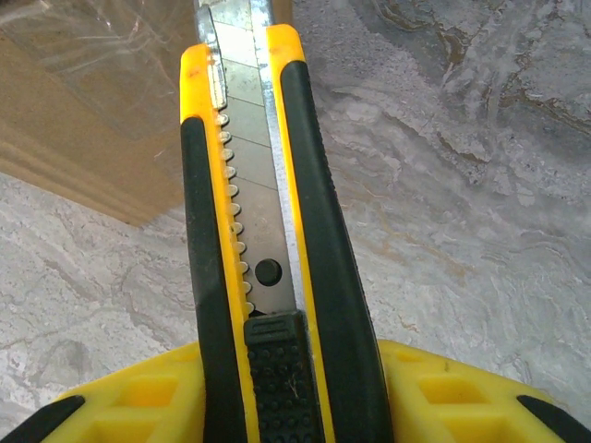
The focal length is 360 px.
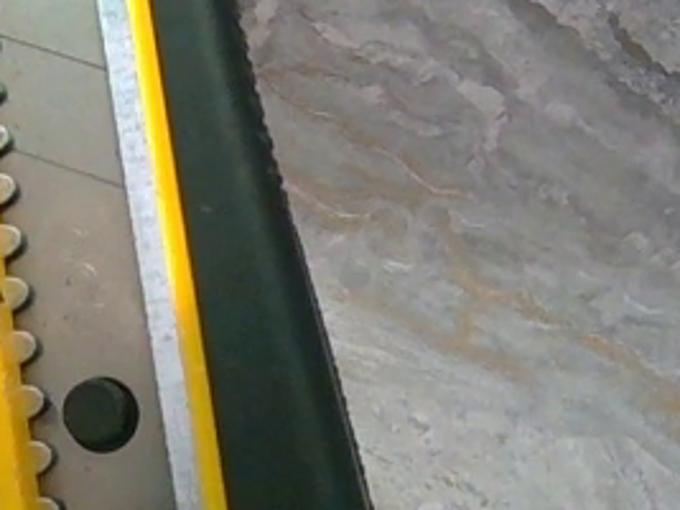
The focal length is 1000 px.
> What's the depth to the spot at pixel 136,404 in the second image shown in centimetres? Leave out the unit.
7.2
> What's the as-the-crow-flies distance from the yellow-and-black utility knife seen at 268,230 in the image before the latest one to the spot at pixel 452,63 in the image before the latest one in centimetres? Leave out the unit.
25.3
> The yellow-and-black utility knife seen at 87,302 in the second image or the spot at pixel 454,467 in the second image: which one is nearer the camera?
yellow-and-black utility knife seen at 87,302 in the second image
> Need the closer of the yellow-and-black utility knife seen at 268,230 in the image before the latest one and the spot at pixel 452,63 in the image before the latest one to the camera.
yellow-and-black utility knife seen at 268,230 in the image before the latest one
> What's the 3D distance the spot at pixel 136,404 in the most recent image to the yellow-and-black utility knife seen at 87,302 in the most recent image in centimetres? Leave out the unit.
0.9
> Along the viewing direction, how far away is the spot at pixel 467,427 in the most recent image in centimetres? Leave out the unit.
24.2
